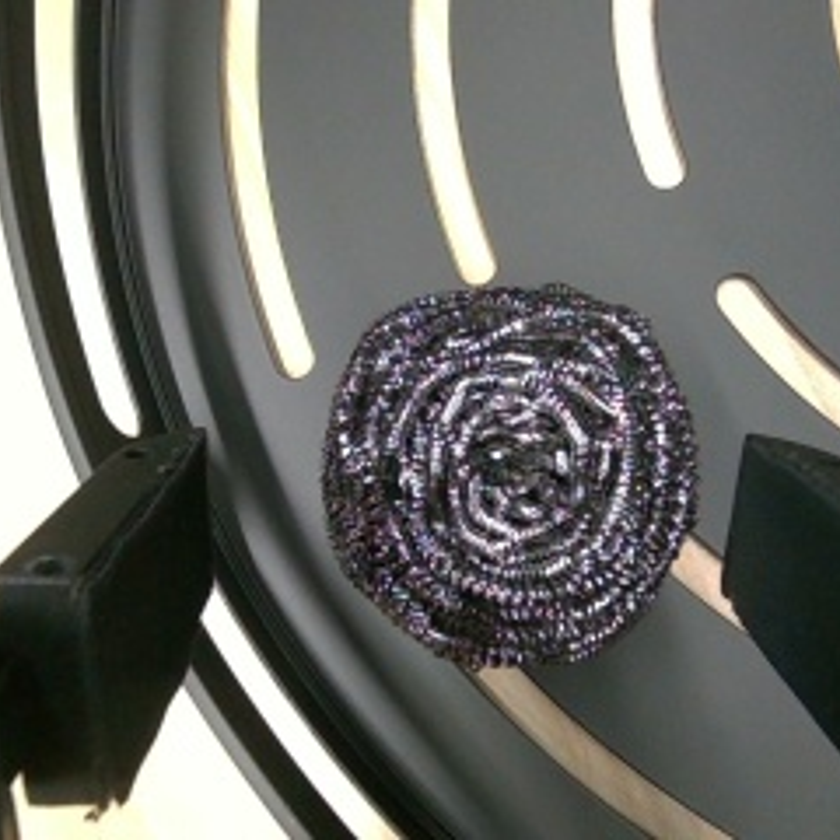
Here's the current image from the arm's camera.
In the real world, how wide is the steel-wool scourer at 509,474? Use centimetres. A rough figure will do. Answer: Somewhere near 5 centimetres.
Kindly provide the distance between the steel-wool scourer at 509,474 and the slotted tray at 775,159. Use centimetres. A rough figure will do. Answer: The distance is about 9 centimetres.
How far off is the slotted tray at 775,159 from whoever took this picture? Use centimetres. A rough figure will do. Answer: It's roughly 14 centimetres from the lens.
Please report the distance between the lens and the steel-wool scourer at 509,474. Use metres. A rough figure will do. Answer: Maybe 0.11 metres.
